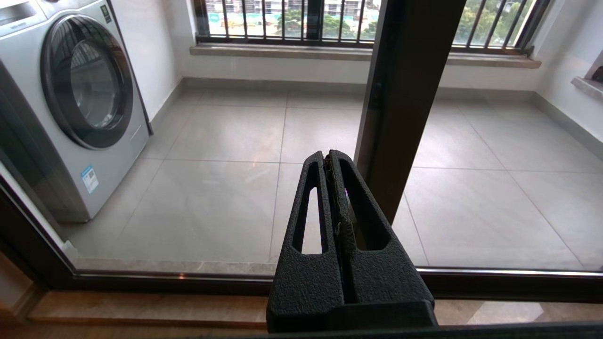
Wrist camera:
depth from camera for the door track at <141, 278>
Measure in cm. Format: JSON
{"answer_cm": 104}
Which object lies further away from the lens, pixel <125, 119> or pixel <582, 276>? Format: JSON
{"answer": "pixel <125, 119>"}
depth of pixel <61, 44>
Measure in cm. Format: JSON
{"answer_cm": 100}
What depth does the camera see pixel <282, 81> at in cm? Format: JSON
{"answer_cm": 218}
